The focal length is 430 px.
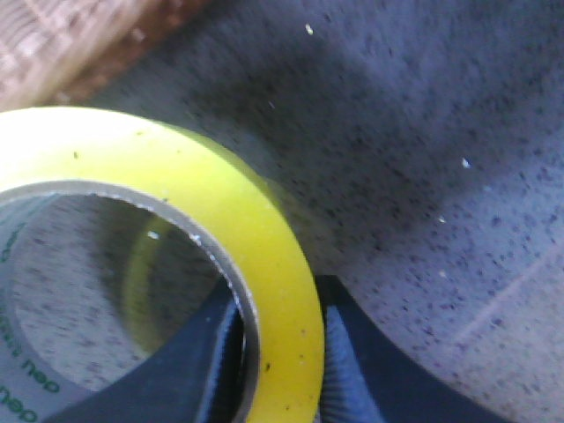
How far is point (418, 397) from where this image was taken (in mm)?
62

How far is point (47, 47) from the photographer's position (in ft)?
0.513

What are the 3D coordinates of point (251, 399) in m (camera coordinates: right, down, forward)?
(-0.004, 0.028, 0.061)

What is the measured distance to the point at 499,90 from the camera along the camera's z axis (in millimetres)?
156

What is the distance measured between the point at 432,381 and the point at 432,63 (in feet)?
0.421

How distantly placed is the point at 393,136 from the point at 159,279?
108 millimetres

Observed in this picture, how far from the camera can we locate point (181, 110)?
179 mm

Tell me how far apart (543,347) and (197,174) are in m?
0.140

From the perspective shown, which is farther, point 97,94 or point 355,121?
point 97,94

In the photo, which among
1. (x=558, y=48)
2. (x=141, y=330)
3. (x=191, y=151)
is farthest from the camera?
(x=141, y=330)

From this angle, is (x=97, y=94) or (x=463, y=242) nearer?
(x=463, y=242)

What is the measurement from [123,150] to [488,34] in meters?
0.139

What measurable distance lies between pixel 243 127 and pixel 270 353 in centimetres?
10.9

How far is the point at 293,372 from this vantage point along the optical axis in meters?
0.083

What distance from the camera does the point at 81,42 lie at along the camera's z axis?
0.160m

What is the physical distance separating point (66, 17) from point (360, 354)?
151mm

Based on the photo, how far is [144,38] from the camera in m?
0.176

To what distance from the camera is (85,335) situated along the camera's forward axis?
6.91 inches

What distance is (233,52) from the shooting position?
17.5 centimetres

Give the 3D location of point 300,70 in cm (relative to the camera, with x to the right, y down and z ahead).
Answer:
(0.9, -5.1, 17.0)

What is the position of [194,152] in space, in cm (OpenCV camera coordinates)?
(-1.6, -0.9, 8.0)

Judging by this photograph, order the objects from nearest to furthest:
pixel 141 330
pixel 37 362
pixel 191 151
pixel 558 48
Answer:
pixel 191 151, pixel 37 362, pixel 558 48, pixel 141 330

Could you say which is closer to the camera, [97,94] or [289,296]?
[289,296]
